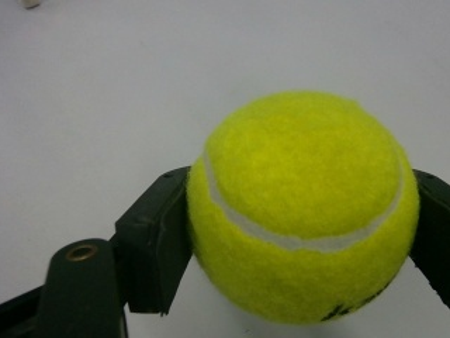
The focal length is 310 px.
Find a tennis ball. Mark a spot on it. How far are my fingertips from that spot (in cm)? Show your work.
Where the fingertips would meet: at (293, 186), depth ≈ 11.2 cm
Tennis ball: at (304, 200), depth ≈ 6.8 cm
Forward = object depth − fingertip depth = 6.8 − 11.2 = -4.4 cm
Right of the fingertips ≈ -0.1 cm
Down from the fingertips ≈ 0.1 cm
Straight-line distance = √(forward² + right² + down²) = √((-4.4)² + (-0.1)² + 0.1²) = 4.4 cm
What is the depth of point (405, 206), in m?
0.074
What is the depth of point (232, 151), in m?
0.077
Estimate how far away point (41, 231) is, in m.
0.163
